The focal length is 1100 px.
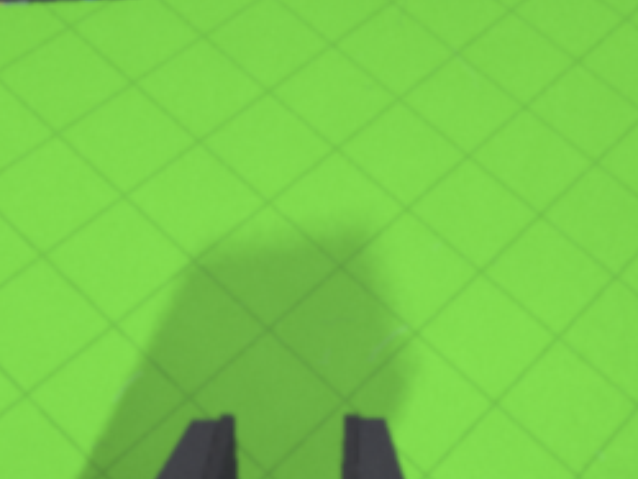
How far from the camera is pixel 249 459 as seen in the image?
233 mm

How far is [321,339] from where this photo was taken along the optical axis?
0.250 metres

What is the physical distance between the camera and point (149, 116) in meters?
0.276

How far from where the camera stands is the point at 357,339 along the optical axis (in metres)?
0.251

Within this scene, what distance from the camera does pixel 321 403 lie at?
0.793 feet

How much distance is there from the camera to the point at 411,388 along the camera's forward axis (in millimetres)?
246
